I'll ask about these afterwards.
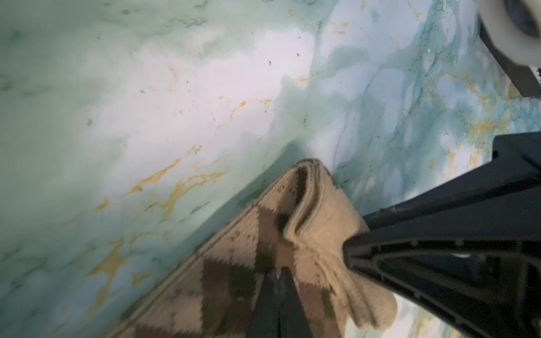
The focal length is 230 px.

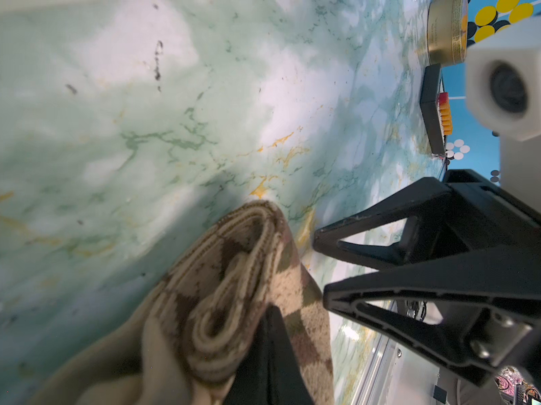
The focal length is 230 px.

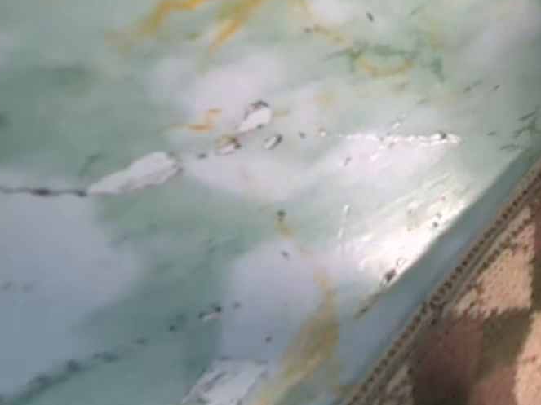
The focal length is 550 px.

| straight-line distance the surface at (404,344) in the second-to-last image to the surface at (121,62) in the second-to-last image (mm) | 172 |
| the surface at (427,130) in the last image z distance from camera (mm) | 97 |
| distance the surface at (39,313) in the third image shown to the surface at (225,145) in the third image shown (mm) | 32 |
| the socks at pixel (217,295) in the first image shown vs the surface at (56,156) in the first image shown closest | surface at (56,156) in the first image shown |
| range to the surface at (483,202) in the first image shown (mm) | 84 |
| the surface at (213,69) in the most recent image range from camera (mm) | 90 |
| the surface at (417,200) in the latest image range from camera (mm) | 100 |
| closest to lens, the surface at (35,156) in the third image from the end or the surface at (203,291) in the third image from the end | surface at (35,156) in the third image from the end |
